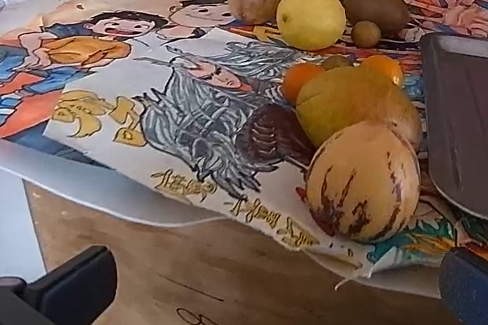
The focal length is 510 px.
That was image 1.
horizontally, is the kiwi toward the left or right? Right.
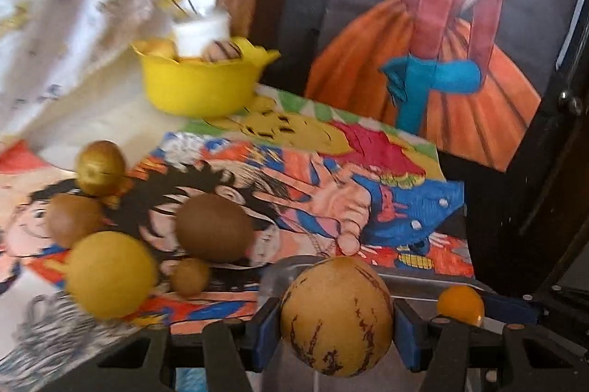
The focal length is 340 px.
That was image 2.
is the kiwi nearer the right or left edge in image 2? Left.
